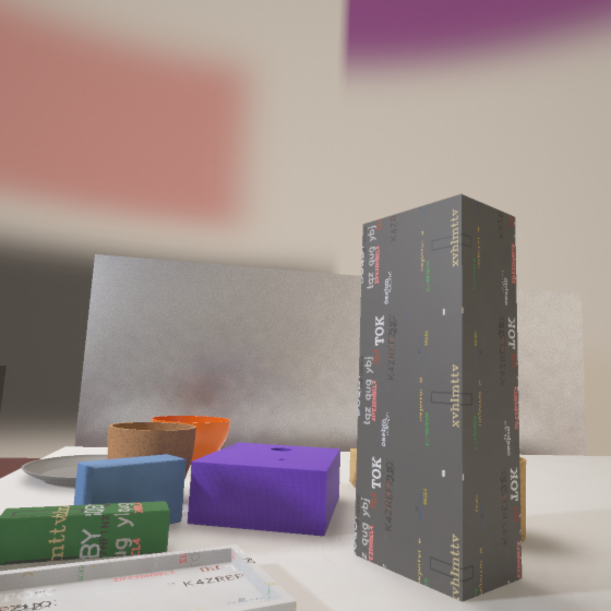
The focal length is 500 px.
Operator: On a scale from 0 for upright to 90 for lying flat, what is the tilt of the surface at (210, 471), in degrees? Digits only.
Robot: 0
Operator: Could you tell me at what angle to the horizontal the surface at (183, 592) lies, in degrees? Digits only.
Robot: 0
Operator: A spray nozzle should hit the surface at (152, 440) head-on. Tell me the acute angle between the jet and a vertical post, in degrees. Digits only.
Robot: 89
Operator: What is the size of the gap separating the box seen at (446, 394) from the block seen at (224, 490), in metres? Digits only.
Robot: 0.045
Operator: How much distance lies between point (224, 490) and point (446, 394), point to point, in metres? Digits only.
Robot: 0.218
